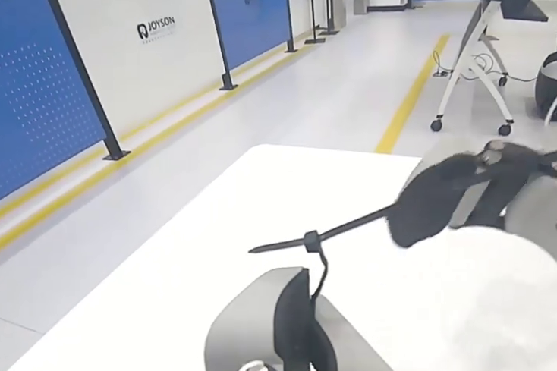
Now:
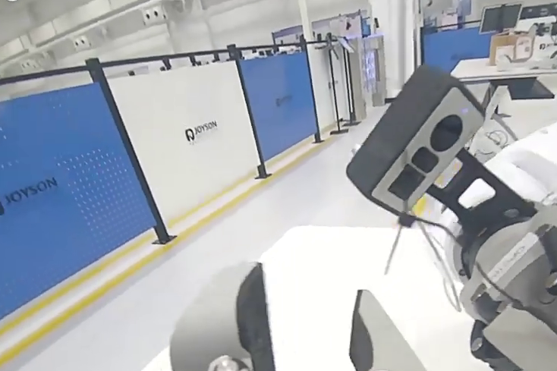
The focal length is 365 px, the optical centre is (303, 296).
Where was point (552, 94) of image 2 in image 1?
[545, 17]
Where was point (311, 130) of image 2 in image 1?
[284, 36]
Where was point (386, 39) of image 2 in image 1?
out of view
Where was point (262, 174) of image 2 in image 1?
[227, 85]
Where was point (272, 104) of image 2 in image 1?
[239, 1]
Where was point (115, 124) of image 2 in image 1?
[53, 12]
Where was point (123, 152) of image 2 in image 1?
[64, 49]
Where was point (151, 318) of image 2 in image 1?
[105, 242]
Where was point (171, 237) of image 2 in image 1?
[124, 152]
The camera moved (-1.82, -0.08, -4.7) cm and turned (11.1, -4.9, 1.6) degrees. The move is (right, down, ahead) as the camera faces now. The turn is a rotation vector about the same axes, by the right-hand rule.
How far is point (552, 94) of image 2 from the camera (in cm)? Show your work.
Same point in image 1: (545, 17)
Lens distortion: too large to triangulate
Estimated depth ~ 193.2 cm
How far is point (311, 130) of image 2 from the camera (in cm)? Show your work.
Same point in image 1: (284, 36)
Lens distortion: too large to triangulate
Estimated depth ~ 423.6 cm
